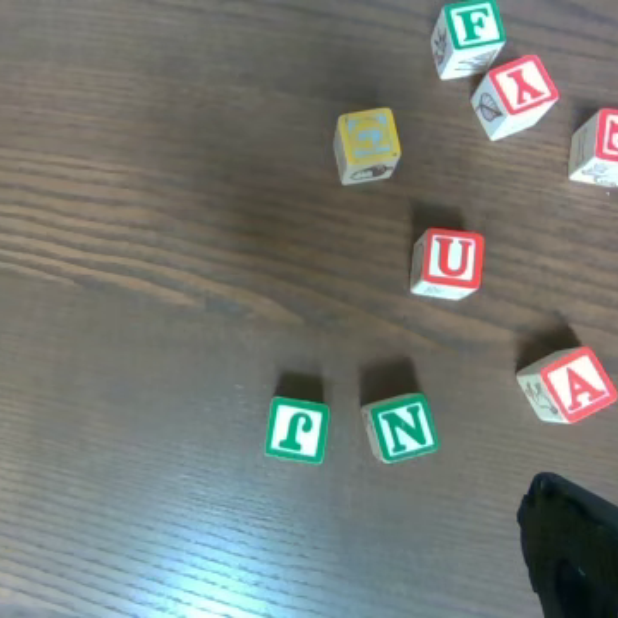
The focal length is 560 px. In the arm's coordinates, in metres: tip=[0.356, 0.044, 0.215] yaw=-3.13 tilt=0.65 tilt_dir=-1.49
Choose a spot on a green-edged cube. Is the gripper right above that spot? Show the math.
Green-edged cube: pixel (297, 431)
Where the gripper would land: (259, 445)
Gap right in the picture ≈ 0.020 m
Gap up in the picture ≈ 0.009 m
Picture right, in the arm's axes = (cos(yaw), sin(yaw)) = (cos(-3.13), sin(-3.13)) = (-1.000, -0.012)
Picture up, in the arm's axes = (-sin(yaw), cos(yaw)) = (0.012, -1.000)
Move = gap right × picture right + gap up × picture up = 0.020 × (-1.000, -0.012) + 0.009 × (0.012, -1.000) = (-0.020, -0.009) m
New position = tip + move = (0.356, 0.044) + (-0.020, -0.009) = (0.336, 0.035) m
Length of the move = √((-0.020)² + (-0.009)²) = 0.022 m
Lined up (within 0.02 m)? 0.022 ≥ 0.02, so no
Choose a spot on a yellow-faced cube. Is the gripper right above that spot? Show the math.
Yellow-faced cube: pixel (366, 136)
Where the gripper would land: (259, 445)
Gap right in the picture ≈ 0.060 m
Gap up in the picture ≈ 0.170 m
Picture right, in the arm's axes = (cos(yaw), sin(yaw)) = (cos(-3.13), sin(-3.13)) = (-1.000, -0.012)
Picture up, in the arm's axes = (-sin(yaw), cos(yaw)) = (0.012, -1.000)
Move = gap right × picture right + gap up × picture up = 0.060 × (-1.000, -0.012) + 0.170 × (0.012, -1.000) = (-0.058, -0.171) m
New position = tip + move = (0.356, 0.044) + (-0.058, -0.171) = (0.298, -0.127) m
Length of the move = √((-0.058)² + (-0.171)²) = 0.181 m
Lined up (within 0.02 m)? 0.181 ≥ 0.02, so no
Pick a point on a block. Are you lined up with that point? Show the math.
Block: pixel (515, 96)
Where the gripper would land: (259, 445)
Gap right in the picture ≈ 0.143 m
Gap up in the picture ≈ 0.192 m
Picture right, in the arm's axes = (cos(yaw), sin(yaw)) = (cos(-3.13), sin(-3.13)) = (-1.000, -0.012)
Picture up, in the arm's axes = (-sin(yaw), cos(yaw)) = (0.012, -1.000)
Move = gap right × picture right + gap up × picture up = 0.143 × (-1.000, -0.012) + 0.192 × (0.012, -1.000) = (-0.141, -0.194) m
New position = tip + move = (0.356, 0.044) + (-0.141, -0.194) = (0.215, -0.150) m
Length of the move = √((-0.141)² + (-0.194)²) = 0.240 m
Lined up (within 0.02 m)? 0.240 ≥ 0.02, so no
